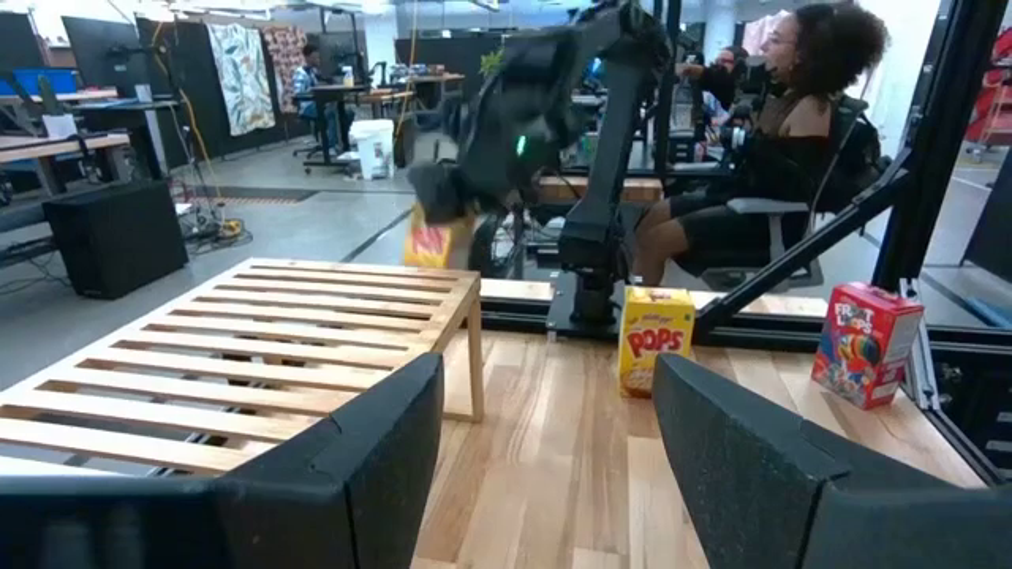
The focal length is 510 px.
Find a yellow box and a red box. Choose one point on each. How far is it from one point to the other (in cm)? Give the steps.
Yellow box: at (658, 315), depth ≈ 54.5 cm
Red box: at (873, 318), depth ≈ 53.8 cm
Difference in the image plane ≈ 22.8 cm
Depth difference = 54.5 - 53.8 = 0.7 cm
Distance = √(difference in the image plane² + depth difference²) = √(22.8² + 0.7²) = 22.8 cm
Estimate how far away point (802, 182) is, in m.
1.598
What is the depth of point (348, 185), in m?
4.997
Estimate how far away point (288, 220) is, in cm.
394.0
